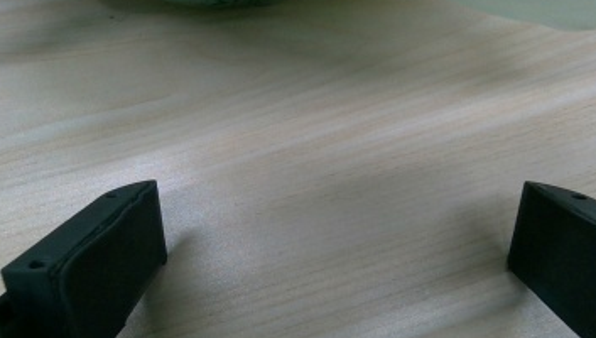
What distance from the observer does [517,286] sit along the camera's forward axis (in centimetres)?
9.4

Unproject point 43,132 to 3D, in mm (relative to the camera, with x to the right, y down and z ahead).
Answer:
(-83, -12, 120)

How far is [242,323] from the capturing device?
92 millimetres

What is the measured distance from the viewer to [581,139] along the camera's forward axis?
113 mm

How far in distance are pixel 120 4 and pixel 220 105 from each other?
0.221 feet

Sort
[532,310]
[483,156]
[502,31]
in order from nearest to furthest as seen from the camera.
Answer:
[532,310] < [483,156] < [502,31]

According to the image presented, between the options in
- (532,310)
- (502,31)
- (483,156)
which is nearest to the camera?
(532,310)

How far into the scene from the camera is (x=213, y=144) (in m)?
0.116

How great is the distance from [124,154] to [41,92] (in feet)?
0.140

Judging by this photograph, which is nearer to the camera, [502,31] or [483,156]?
[483,156]

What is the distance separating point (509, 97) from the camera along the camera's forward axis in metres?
0.121

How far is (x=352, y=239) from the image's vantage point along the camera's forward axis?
0.330 ft

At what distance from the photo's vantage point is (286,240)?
10.1 centimetres

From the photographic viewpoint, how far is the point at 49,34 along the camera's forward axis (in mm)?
141

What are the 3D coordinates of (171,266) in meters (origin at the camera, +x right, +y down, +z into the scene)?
(-0.034, 0.026, 0.099)

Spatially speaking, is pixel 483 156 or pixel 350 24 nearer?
pixel 483 156

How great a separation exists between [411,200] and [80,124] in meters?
0.108

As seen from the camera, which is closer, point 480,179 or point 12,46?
point 480,179

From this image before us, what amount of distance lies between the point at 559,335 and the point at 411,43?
10.1 cm

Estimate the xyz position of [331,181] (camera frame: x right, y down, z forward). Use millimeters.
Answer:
(10, 4, 109)

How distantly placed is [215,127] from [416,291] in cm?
7.7

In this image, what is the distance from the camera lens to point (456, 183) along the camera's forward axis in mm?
107
